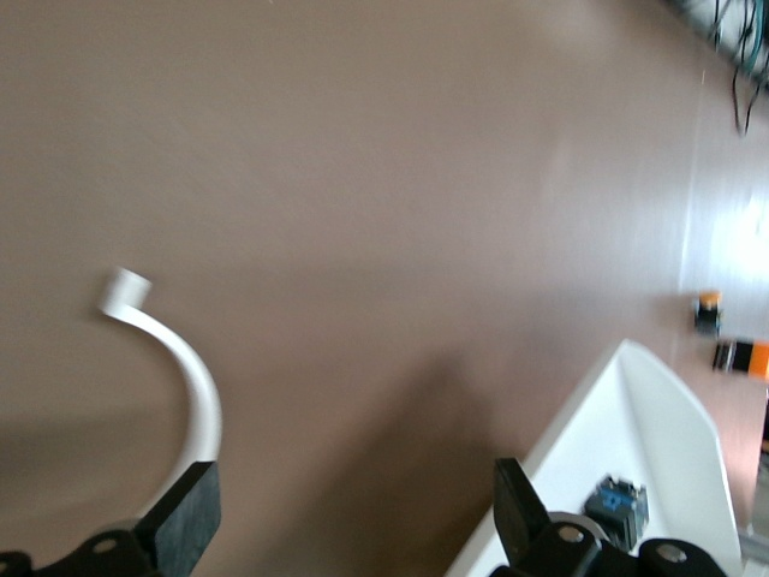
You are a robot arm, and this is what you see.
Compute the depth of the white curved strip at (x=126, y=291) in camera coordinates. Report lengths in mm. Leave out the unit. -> 249
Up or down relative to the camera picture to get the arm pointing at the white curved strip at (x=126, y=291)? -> up
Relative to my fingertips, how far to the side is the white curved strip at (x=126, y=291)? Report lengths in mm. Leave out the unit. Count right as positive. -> -131
